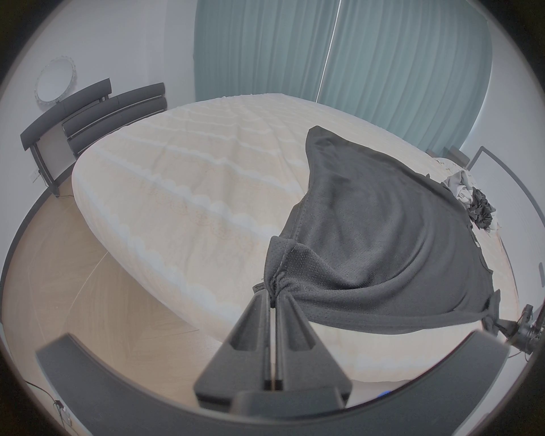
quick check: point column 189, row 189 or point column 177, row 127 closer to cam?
point column 189, row 189
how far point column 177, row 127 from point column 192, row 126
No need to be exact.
approximately 4 centimetres
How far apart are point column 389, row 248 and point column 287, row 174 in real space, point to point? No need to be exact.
approximately 16 centimetres
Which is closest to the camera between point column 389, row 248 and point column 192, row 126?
point column 389, row 248
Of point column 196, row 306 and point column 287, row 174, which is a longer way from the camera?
point column 287, row 174
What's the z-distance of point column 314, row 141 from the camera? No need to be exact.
approximately 27 centimetres
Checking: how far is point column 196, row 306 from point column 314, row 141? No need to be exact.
approximately 31 centimetres
